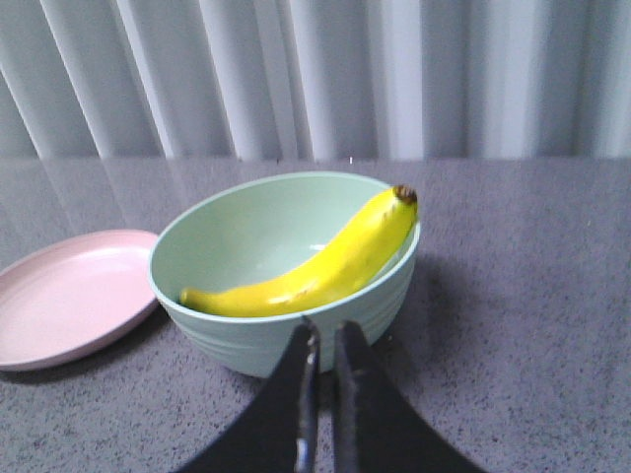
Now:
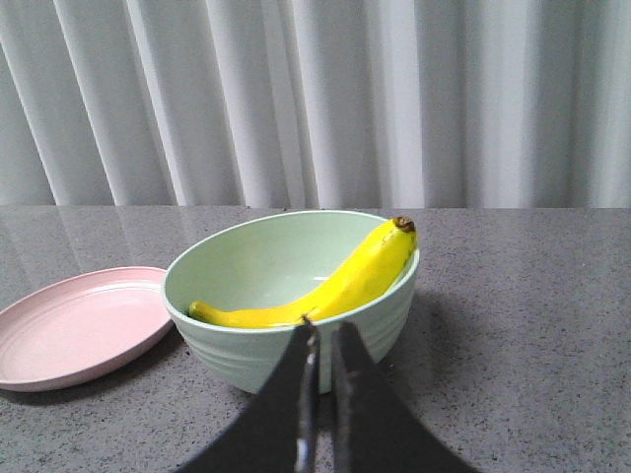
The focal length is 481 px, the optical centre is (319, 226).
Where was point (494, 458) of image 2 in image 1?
[494, 439]
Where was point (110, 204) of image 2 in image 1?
[95, 155]
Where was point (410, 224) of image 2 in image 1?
[412, 195]
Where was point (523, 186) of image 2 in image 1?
[527, 134]
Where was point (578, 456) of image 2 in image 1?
[580, 437]
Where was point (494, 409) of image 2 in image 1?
[495, 386]
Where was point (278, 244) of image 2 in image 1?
[270, 211]
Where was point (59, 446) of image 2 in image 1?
[53, 429]
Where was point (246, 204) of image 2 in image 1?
[237, 154]
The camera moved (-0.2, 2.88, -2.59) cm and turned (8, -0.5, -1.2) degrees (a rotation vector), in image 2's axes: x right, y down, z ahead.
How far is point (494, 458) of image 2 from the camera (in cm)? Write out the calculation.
In image 1: (494, 439)
Lens distortion: small
Without the rotation = (494, 439) rotated by (-8, 0.5, 1.2) degrees = (507, 530)
Shift in y = 530 - 458 = 72 px
Pixels from centre = 530 - 226 = 304 px
Depth = (focal length * move down - pixels from centre * move ahead) / shift = (481 * 2.88 - 304 * (-2.59)) / 72 = (1385.28 - (-787.36)) / 72 = 2172.64 / 72 = 30.2 cm
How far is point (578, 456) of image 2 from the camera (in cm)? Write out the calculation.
In image 1: (580, 437)
Lens distortion: small
Without the rotation = (580, 437) rotated by (-8, 0.5, 1.2) degrees = (600, 530)
Shift in y = 530 - 456 = 74 px
Pixels from centre = 530 - 226 = 304 px
Depth = (focal length * move down - pixels from centre * move ahead) / shift = (481 * 2.88 - 304 * (-2.59)) / 74 = (1385.28 - (-787.36)) / 74 = 2172.64 / 74 = 29.4 cm
